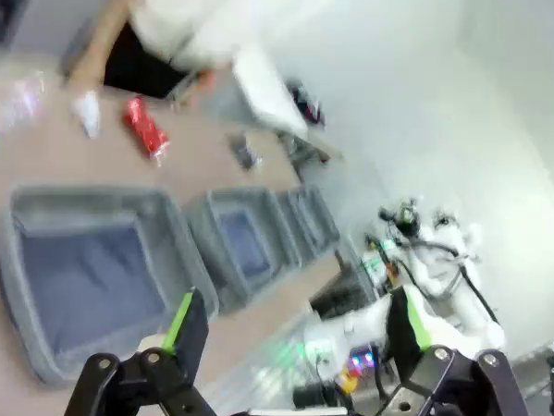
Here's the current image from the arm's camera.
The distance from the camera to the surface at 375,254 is 83 in.
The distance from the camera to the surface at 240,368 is 30 in.
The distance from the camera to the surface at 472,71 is 121 in.
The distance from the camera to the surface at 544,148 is 100 in.
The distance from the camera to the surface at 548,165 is 102 in.
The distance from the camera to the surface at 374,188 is 144 in.
